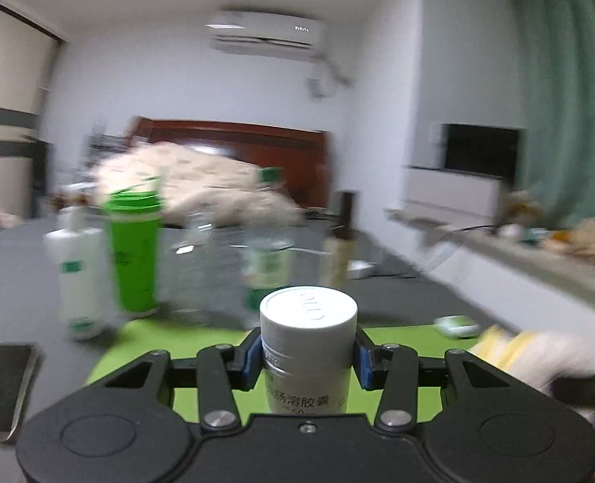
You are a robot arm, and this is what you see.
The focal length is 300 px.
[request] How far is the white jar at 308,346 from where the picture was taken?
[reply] 10.5 cm
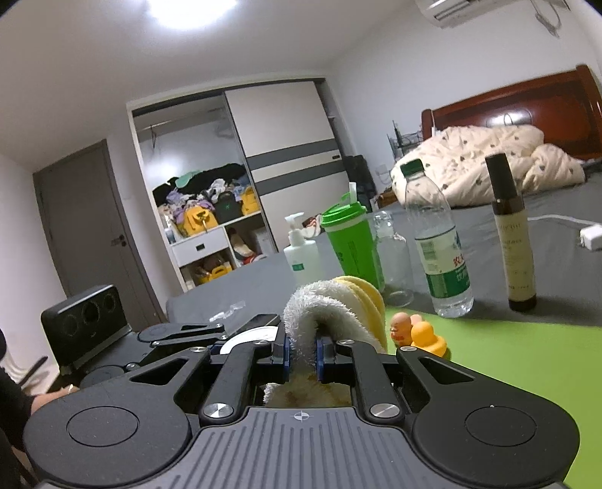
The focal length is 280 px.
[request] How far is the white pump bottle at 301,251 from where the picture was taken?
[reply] 50.9 cm
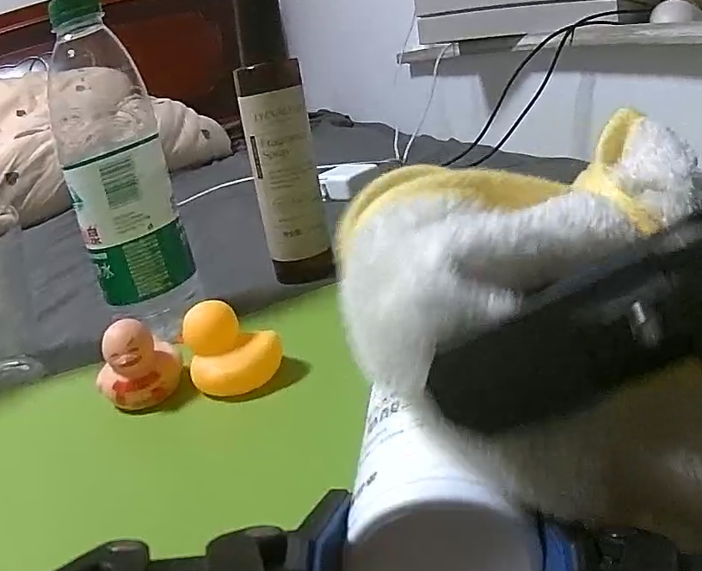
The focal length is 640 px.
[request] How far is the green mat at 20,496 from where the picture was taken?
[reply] 23.4 cm
